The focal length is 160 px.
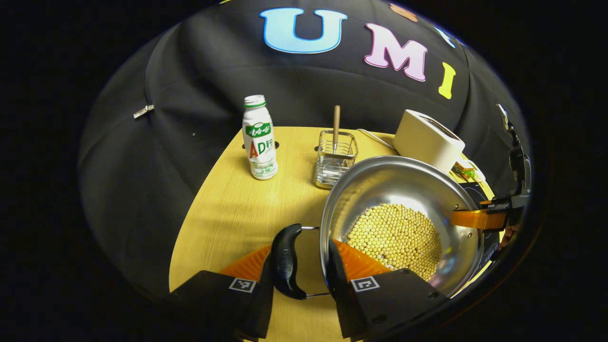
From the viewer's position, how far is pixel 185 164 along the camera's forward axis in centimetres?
50.3

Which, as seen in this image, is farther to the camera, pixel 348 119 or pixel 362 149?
pixel 348 119

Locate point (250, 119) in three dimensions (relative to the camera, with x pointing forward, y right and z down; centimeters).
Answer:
(23.4, -9.7, -10.5)

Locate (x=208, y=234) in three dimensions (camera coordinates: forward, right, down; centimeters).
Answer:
(21.0, -17.3, 12.2)

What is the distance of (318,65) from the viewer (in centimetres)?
43.7

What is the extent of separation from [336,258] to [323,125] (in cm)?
65.2

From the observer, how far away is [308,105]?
1.887 ft

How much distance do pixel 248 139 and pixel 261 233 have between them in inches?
7.36

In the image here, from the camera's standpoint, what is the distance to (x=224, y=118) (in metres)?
0.522

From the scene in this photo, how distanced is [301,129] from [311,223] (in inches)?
15.81

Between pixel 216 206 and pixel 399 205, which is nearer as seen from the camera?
pixel 399 205

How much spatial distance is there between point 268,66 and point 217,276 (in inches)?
24.73

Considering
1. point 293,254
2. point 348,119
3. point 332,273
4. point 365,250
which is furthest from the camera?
point 348,119

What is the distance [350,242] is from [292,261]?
4.01 inches

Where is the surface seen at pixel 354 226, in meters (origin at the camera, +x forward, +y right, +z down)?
(0.188, 0.063, 0.080)

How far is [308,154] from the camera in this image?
1.379 feet

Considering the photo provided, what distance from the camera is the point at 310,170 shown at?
368mm

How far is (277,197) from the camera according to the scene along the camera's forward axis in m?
0.297

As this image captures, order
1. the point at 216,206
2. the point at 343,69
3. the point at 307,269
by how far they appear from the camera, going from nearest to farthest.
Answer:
the point at 307,269
the point at 216,206
the point at 343,69

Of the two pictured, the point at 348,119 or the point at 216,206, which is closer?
the point at 216,206

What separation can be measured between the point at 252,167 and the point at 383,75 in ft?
2.169

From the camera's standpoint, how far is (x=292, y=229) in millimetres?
126

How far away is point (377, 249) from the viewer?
0.533 ft
